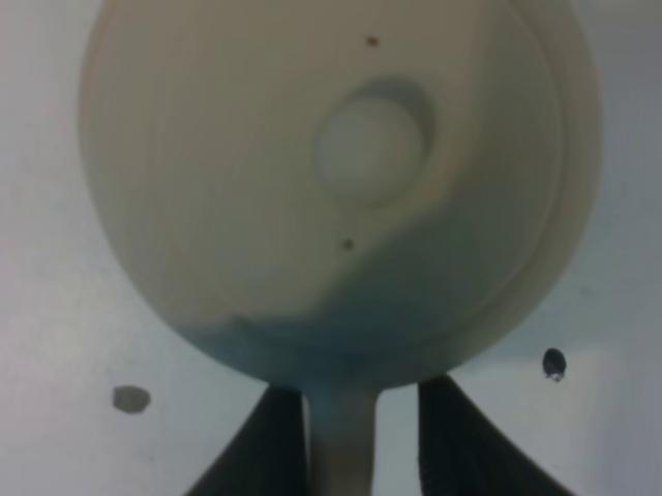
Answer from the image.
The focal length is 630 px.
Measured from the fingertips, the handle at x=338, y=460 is 0.4 inches away.
